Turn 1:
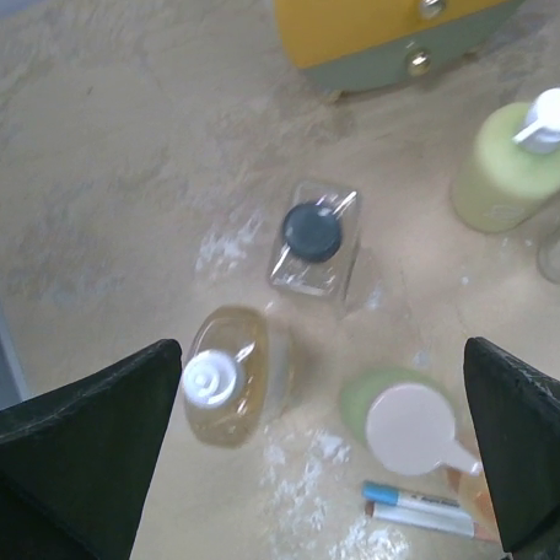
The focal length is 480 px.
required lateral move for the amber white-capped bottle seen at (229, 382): Left
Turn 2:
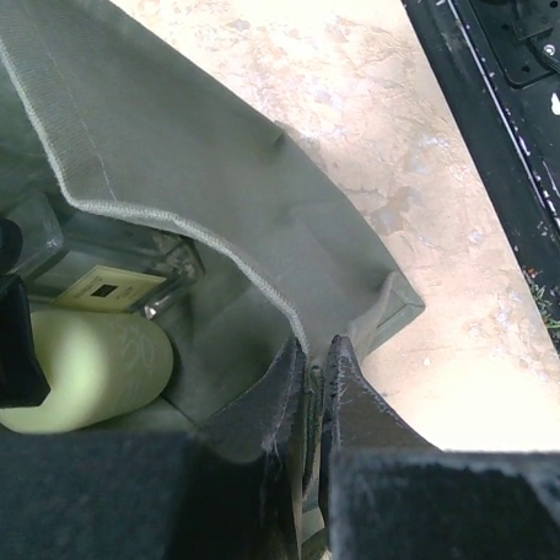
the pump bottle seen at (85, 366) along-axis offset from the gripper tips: 6cm
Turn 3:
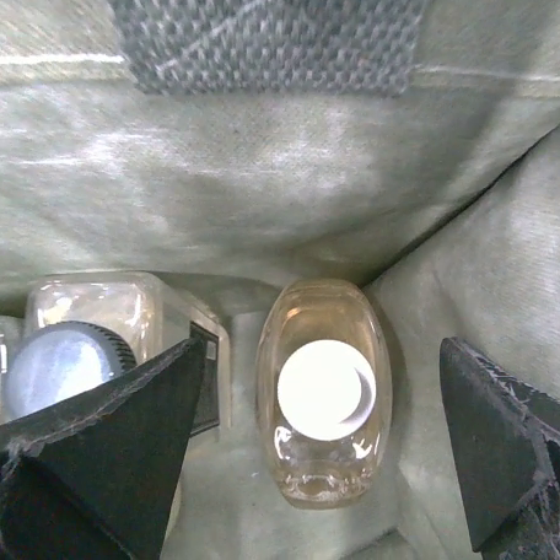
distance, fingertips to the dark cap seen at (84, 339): 7cm
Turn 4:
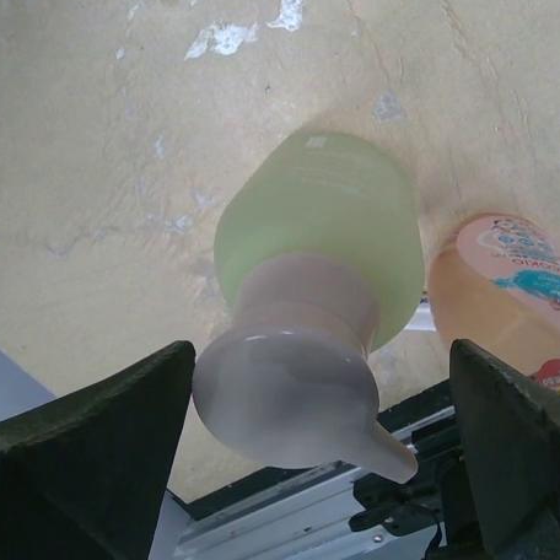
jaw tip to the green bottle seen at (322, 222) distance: 4cm
